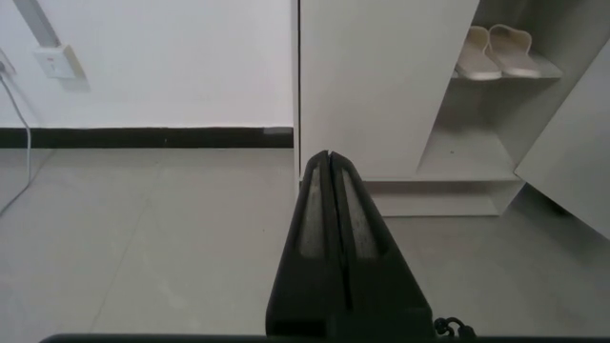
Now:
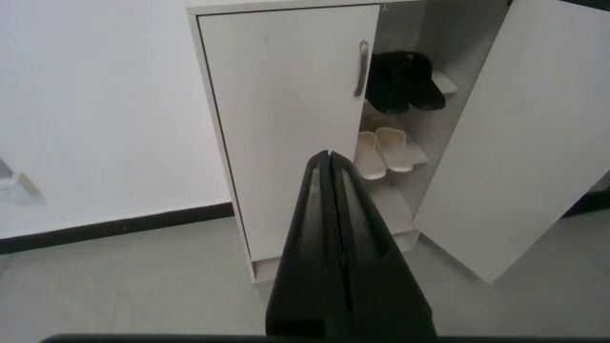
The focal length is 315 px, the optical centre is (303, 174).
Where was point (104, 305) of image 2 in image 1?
[129, 211]
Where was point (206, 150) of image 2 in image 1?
[266, 47]
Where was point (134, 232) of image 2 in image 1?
[175, 148]
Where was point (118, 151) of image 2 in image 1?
[169, 33]
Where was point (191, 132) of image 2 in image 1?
[252, 18]
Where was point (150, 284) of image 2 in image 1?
[181, 199]
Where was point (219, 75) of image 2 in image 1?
out of view
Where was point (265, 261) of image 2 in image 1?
hidden
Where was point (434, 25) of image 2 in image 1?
out of view
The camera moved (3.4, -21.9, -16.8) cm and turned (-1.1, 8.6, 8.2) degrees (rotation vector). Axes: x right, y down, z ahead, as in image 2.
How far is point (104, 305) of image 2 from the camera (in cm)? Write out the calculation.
Same point in image 1: (129, 211)
Lens distortion: small
With the camera's turn undone = (129, 211) rotated by (1.1, -8.6, -8.2) degrees = (70, 239)
Parallax in y = 239 - 305 = -66 px
Pixels from centre = 239 - 174 = 65 px
Depth = (focal length * move down - pixels from centre * move ahead) / parallax = (315 * (-21.9) - 65 * (-16.8)) / (-66) = (-6898.5 - (-1092)) / (-66) = -5806.5 / (-66) = 88.0 cm
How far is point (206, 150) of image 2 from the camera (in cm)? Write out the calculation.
Same point in image 1: (266, 47)
Lens distortion: small
With the camera's turn undone = (266, 47) rotated by (1.1, -8.6, -8.2) degrees = (197, 46)
Parallax in y = 46 - 150 = -104 px
Pixels from centre = 46 - 174 = -128 px
Depth = (focal length * move down - pixels from centre * move ahead) / parallax = (315 * (-21.9) - (-128) * (-16.8)) / (-104) = (-6898.5 - 2150.4) / (-104) = -9048.9 / (-104) = 87.0 cm
